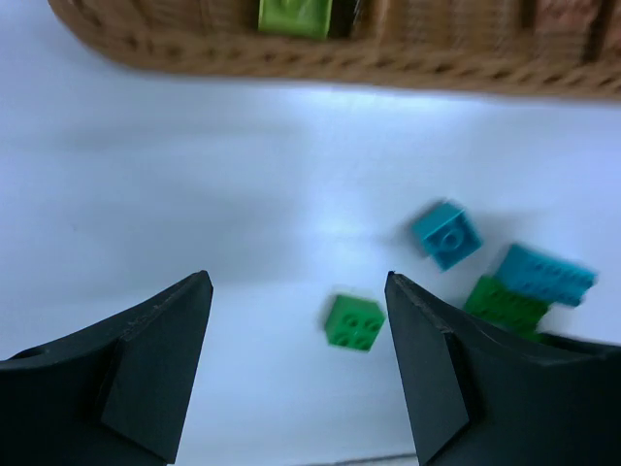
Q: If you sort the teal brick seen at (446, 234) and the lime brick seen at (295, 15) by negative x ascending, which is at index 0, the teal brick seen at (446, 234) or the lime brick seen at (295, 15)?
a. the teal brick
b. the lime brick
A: a.
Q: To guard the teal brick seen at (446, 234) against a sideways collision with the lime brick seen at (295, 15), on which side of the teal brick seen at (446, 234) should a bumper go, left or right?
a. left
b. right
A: a.
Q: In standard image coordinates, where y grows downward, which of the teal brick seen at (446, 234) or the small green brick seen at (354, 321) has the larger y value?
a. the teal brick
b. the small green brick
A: b.
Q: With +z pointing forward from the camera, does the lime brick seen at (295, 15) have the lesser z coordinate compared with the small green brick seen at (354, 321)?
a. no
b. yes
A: b.
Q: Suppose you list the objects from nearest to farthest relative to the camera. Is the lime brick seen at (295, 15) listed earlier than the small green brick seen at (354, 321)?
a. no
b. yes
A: b.
